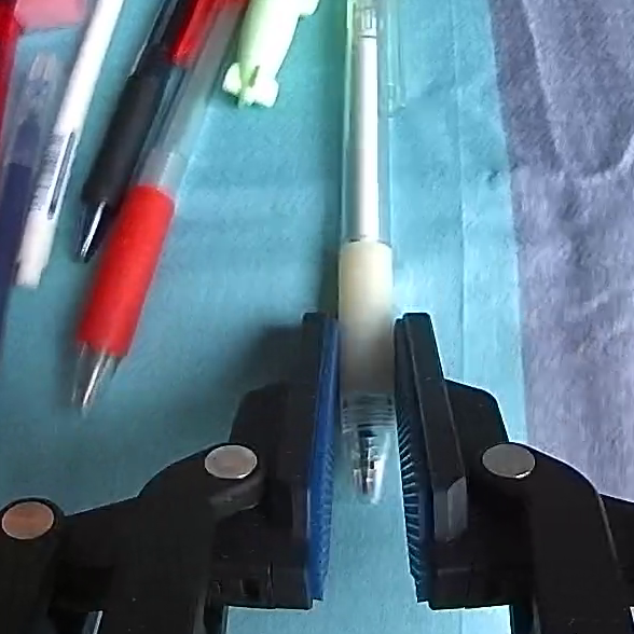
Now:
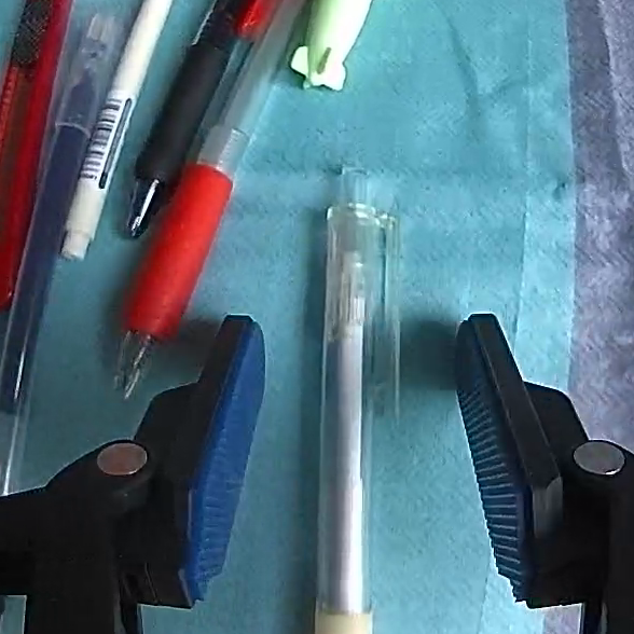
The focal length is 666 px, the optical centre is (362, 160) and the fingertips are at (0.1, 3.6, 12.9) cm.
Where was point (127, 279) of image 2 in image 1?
[80, 301]
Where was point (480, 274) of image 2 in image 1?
[421, 267]
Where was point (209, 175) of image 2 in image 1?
[152, 196]
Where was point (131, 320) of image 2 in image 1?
[84, 339]
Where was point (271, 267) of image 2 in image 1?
[215, 279]
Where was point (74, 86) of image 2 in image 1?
[21, 125]
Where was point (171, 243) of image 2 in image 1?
[119, 262]
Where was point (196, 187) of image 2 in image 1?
[140, 208]
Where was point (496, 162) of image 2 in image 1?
[428, 158]
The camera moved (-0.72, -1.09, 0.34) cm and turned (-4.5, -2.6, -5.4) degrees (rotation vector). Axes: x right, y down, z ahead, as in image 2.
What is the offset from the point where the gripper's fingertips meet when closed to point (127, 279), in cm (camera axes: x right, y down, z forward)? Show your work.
Same point in image 1: (80, 301)
Lens distortion: large, but it mostly cancels out here
Without the rotation = (80, 301) rotated by (4.5, 2.6, 5.4) degrees = (109, 220)
Parallax in y = 220 − 279 = -59 px
Pixels from centre = 220 − 160 = 60 px
Depth = (focal length × move down − pixels from centre × move ahead) ÷ parallax = (666 × (-1.09) − 60 × 0.34) ÷ (-59) = (-725.94 − 20.4) ÷ (-59) = -746.34 ÷ (-59) = 12.6 cm
Right of the camera ≈ -4.7 cm
Down from the camera ≈ 2.4 cm
From the fingertips = (right, down, depth) − fingertips = (-4.7, 2.4, 12.6) − (0.1, 3.6, 12.9) = (-4.8, -1.2, -0.3) cm
Is that point where the fingertips would close? maybe
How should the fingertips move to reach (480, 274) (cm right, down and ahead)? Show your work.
Same point in image 1: (421, 267)
Lens distortion: small
Without the rotation = (421, 267) rotated by (4.5, 2.6, 5.4) degrees = (443, 221)
Parallax in y = 221 − 274 = -53 px
Pixels from centre = 221 − 160 = 61 px
Depth = (focal length × move down − pixels from centre × move ahead) ÷ parallax = (666 × (-1.09) − 61 × 0.34) ÷ (-53) = (-725.94 − 20.74) ÷ (-53) = -746.68 ÷ (-53) = 14.1 cm
Right of the camera = (x − centre x) × depth ÷ focal length = (480 − 362) × 14.1 ÷ 666 = 2.5 cm
Down from the camera = (y − centre y) × depth ÷ focal length = (274 − 160) × 14.1 ÷ 666 = 2.4 cm
From the fingertips = (right, down, depth) − fingertips = (2.5, 2.4, 14.1) − (0.1, 3.6, 12.9) = (2.4, -1.2, 1.2) cm
Is that point where the fingertips would close? maybe
